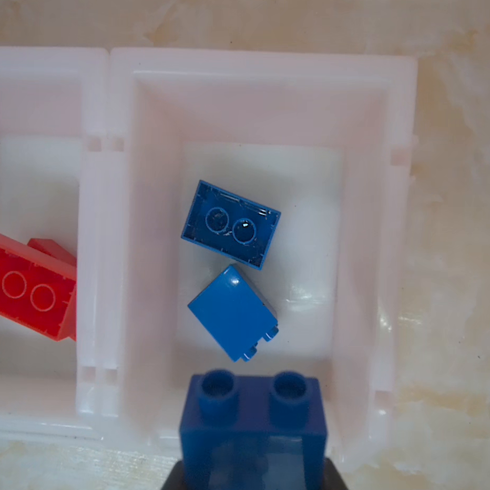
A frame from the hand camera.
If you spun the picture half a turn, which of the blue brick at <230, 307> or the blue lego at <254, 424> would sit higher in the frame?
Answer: The blue lego
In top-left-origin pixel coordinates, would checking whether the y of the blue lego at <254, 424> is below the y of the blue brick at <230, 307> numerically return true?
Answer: No
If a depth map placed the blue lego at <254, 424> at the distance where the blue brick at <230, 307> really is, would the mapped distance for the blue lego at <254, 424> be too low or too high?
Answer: Too high
